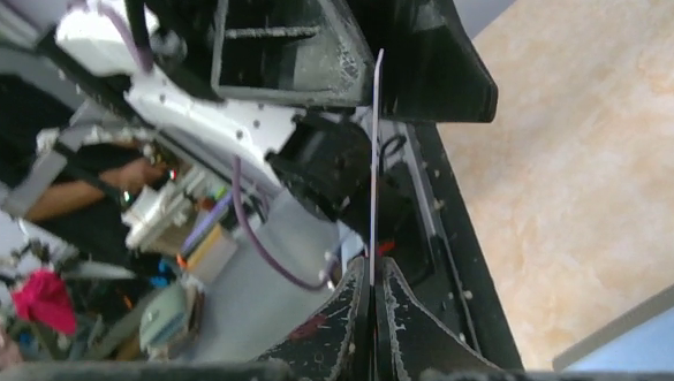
So which is further, pixel column 599, row 134 or pixel column 21, row 162? Tell me briefly. Answer: Pixel column 21, row 162, I'd say.
Could you work out the distance between pixel column 21, row 162 and pixel column 666, row 366? A rough figure will do. Tell me briefly. Answer: Best guess: 841 mm.
What's the camera-distance offset of pixel column 99, row 13 beyond pixel column 453, row 362? A rough figure will do. Tell me briefly. Answer: Around 373 mm deeper.
what is distance of pixel column 95, row 343 to the camera
A rough figure will do. Tell me briefly. Answer: Close to 3239 mm.
How far from the camera would you say pixel column 666, row 366 is? A rough figure will do. Answer in a sentence. Answer: The camera is 231 mm from pixel column 666, row 366.
Report the depth value at pixel column 311, row 291. A rough figure will do. Tell me briefly. Answer: About 584 mm from the camera.
